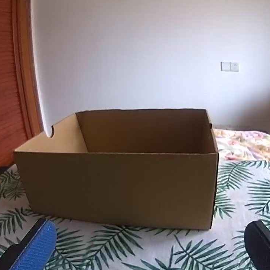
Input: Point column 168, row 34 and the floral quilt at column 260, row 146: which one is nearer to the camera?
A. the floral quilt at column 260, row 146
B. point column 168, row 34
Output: A
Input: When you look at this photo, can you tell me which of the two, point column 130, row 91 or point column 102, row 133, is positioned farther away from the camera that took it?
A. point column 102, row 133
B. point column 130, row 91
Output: B
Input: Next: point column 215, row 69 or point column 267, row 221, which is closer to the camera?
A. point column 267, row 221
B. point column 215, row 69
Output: A
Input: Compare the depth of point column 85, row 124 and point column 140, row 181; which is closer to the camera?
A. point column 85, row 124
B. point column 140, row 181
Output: B
